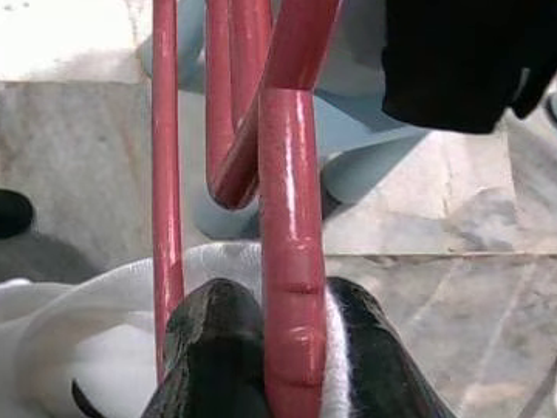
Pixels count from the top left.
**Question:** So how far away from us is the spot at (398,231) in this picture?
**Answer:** 1076 mm

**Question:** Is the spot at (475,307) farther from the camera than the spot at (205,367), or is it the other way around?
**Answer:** The spot at (475,307)

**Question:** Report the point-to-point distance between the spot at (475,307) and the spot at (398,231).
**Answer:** 192 mm

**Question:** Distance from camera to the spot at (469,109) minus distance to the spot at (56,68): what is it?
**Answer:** -284 mm

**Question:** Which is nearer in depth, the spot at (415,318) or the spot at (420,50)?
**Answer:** The spot at (420,50)

